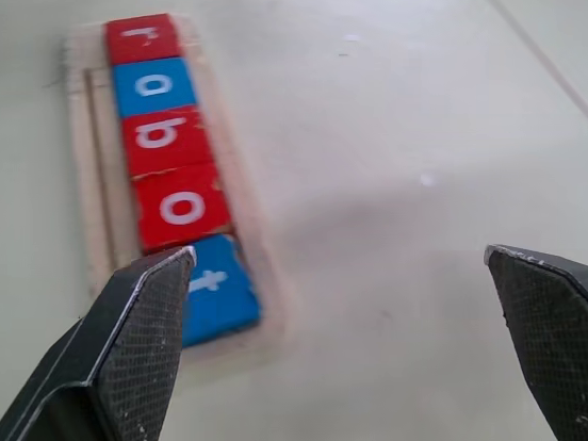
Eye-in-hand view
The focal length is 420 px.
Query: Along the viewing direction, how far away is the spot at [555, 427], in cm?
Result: 7.6
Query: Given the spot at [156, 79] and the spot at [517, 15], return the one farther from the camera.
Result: spot at [517, 15]
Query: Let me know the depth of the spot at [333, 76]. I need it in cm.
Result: 19.3
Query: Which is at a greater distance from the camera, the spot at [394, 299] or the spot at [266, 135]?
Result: spot at [266, 135]
